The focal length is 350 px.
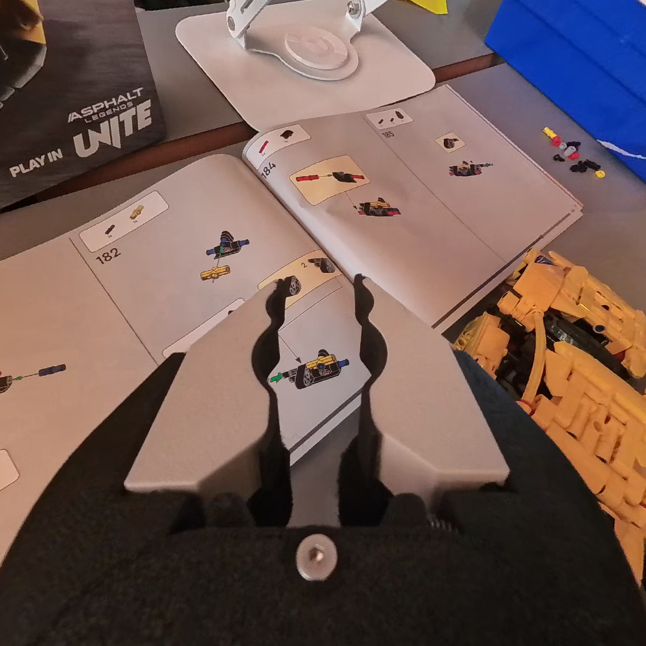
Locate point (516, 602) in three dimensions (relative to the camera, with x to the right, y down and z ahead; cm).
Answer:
(2.5, 3.6, 4.6)

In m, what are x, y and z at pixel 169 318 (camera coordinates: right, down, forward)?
(-0.089, -0.003, 0.203)

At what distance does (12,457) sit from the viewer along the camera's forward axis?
6.54 inches

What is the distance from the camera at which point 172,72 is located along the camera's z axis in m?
0.291

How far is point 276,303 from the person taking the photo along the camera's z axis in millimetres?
120

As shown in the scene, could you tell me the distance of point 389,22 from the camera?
39.6 centimetres

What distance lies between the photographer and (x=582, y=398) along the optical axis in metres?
0.169

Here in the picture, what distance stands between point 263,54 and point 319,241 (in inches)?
8.58

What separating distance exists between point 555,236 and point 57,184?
392 mm

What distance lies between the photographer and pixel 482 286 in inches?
9.75

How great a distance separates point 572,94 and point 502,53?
100 millimetres

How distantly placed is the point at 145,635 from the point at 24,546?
0.090 feet

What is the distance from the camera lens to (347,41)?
0.349 metres

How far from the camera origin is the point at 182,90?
28.5cm

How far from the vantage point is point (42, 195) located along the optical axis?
22.8 centimetres

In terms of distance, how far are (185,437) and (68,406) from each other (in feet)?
0.486

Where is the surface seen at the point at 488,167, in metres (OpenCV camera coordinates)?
(0.157, -0.147, 0.326)

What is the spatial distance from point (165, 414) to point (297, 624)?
48 millimetres
